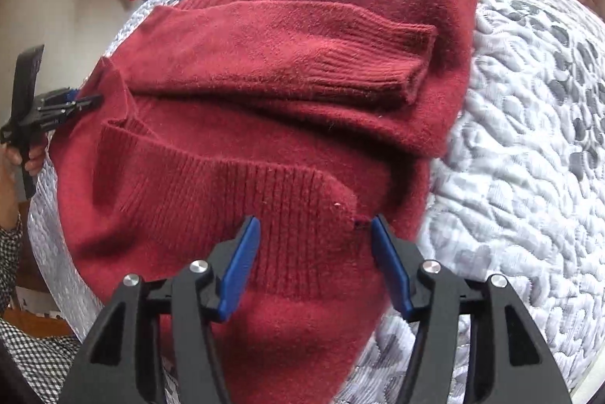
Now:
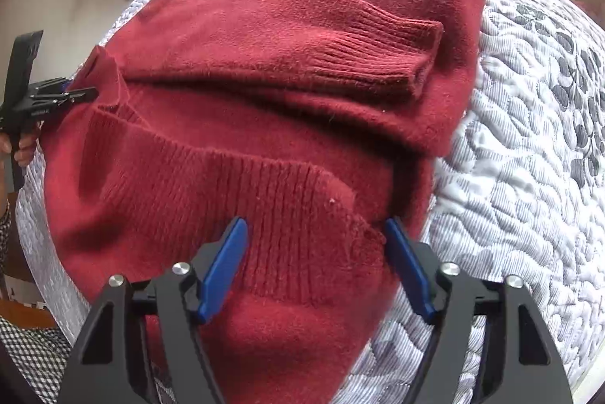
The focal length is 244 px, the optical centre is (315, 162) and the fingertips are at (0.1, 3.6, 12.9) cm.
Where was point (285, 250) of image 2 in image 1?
[293, 251]
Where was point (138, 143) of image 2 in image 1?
[149, 156]
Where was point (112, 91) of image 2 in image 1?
[119, 104]
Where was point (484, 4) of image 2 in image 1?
[478, 3]
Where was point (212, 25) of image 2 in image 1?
[213, 37]
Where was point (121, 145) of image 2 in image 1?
[133, 158]
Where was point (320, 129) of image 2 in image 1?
[321, 136]
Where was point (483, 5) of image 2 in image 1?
[477, 4]
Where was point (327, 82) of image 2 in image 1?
[326, 91]
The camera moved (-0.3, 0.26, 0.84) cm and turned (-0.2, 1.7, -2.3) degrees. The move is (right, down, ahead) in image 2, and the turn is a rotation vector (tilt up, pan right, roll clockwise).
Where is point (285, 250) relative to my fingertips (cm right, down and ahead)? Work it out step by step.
Same point in image 1: (293, 251)
Lens distortion: small
Without the rotation = (293, 251) rotated by (0.2, -1.7, 2.3) degrees = (282, 249)
Parallax in x = 282 − 285 = -3 px, too small to triangulate
Depth by eye ≈ 10.8 cm
Right of the camera ≈ -1.4 cm
Down from the camera ≈ 4.1 cm
Offset = (right, down, depth) − fingertips = (-1.4, 4.1, 10.8) − (0.1, 3.6, 12.9) = (-1.5, 0.5, -2.1) cm
Between the fingers? yes
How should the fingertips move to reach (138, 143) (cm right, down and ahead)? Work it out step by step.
Same point in image 1: (149, 156)
Lens distortion: too large to triangulate
Depth by eye ≈ 13.9 cm
Right of the camera ≈ -12.6 cm
Down from the camera ≈ -1.3 cm
Offset = (right, down, depth) − fingertips = (-12.6, -1.3, 13.9) − (0.1, 3.6, 12.9) = (-12.7, -4.9, 1.0) cm
Between the fingers? no
